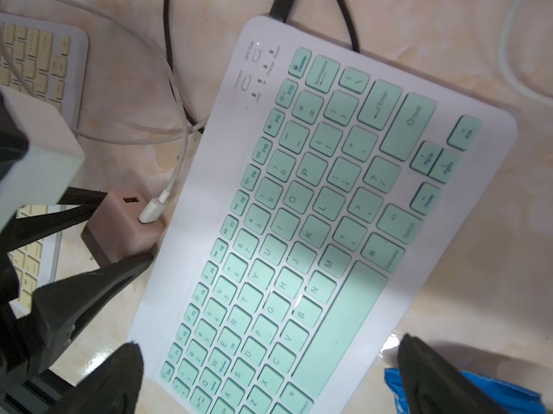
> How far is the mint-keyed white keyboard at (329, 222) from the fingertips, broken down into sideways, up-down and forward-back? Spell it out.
three centimetres to the right, one centimetre up, seven centimetres forward
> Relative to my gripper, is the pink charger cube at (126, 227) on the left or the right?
left
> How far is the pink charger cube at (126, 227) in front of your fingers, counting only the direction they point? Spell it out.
nine centimetres
